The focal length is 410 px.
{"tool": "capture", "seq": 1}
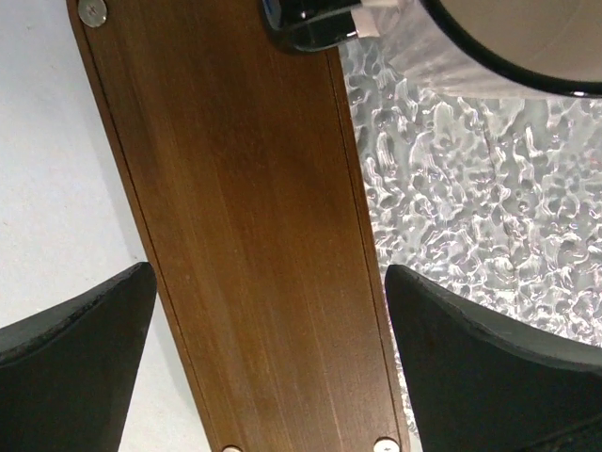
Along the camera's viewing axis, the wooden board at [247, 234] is 175 millimetres out.
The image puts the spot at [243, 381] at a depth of 196 millimetres.
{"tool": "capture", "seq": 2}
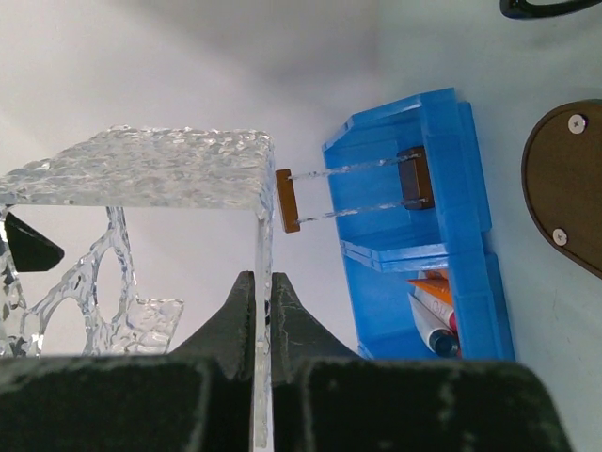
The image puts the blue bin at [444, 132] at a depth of 392 millimetres.
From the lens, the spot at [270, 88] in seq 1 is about 157 millimetres away.
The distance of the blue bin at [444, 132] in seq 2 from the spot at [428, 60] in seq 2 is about 131 millimetres.
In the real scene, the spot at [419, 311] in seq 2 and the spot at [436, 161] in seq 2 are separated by 228 millimetres, point to point.
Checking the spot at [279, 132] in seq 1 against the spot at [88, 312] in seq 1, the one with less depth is the spot at [88, 312] in seq 1.
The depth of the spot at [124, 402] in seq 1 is 118 millimetres.
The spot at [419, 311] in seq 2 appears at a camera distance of 540 millimetres.
